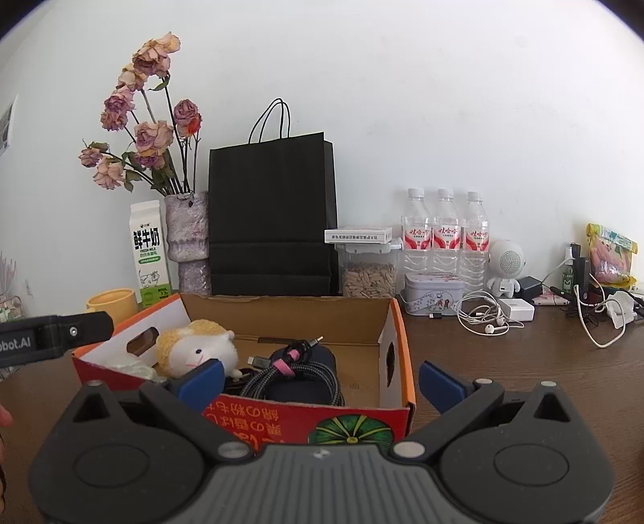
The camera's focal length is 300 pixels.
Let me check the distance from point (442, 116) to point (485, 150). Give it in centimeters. About 11.7 cm.
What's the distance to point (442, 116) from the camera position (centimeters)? 52.4 cm.
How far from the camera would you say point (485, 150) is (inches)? 20.6 in or so.
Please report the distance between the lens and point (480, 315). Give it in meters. 0.484 m, roughly.
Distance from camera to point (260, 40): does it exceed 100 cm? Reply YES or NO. NO
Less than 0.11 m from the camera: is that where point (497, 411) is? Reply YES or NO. YES
